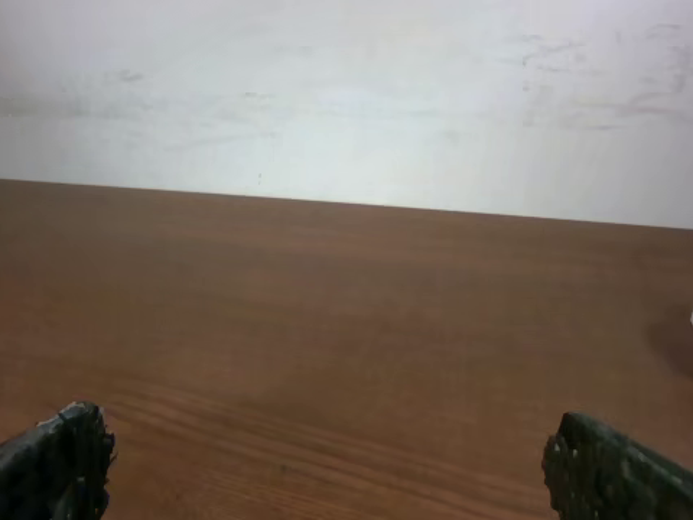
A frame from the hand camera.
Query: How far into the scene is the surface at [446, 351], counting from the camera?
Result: 37.8 cm
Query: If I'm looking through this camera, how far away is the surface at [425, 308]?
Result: 43.2 cm
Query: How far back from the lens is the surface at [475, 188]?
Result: 59.9 cm
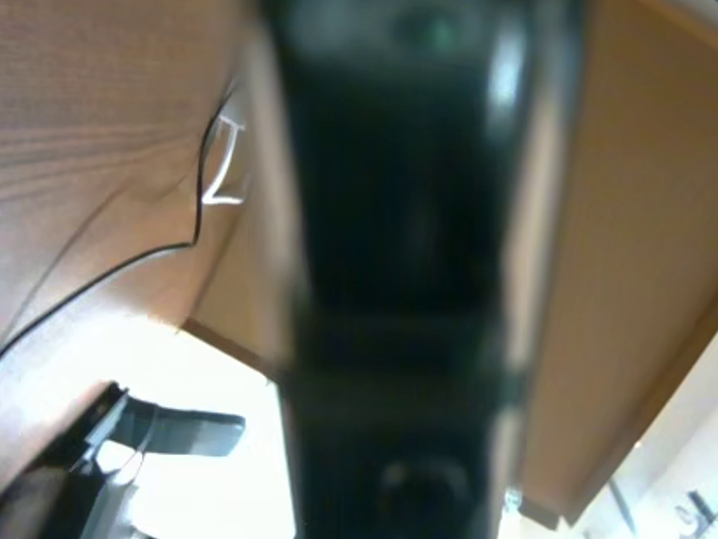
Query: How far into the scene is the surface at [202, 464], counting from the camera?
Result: 252.1 cm
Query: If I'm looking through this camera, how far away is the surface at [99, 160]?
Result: 33.3 cm
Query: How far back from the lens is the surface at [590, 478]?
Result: 101.6 cm
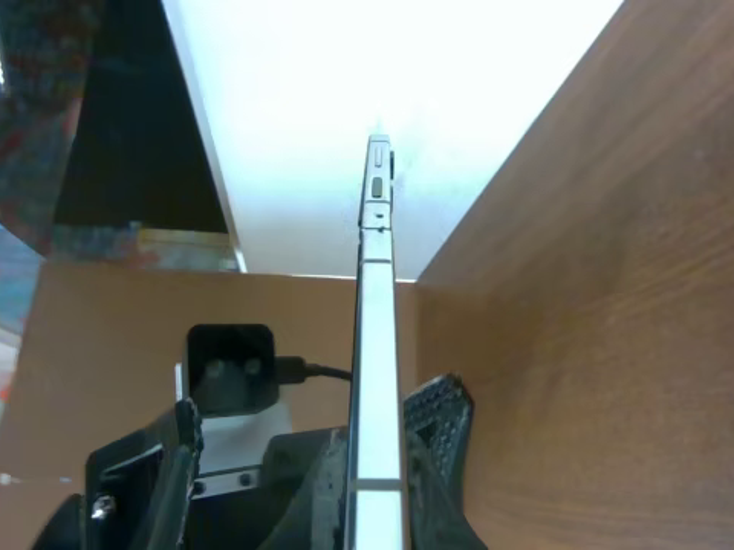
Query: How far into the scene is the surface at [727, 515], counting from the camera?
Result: 26.5 cm
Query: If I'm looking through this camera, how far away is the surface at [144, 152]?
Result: 109.6 cm
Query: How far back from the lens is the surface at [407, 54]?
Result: 46.6 cm
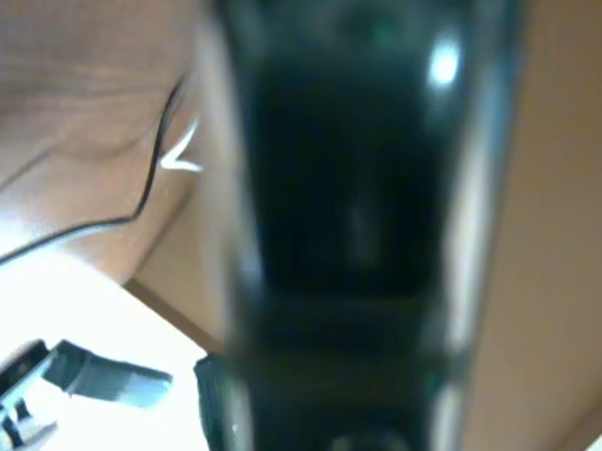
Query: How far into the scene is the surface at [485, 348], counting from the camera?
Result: 88.6 cm
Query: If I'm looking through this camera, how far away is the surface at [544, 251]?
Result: 84.0 cm
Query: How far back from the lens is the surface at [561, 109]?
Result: 79.5 cm
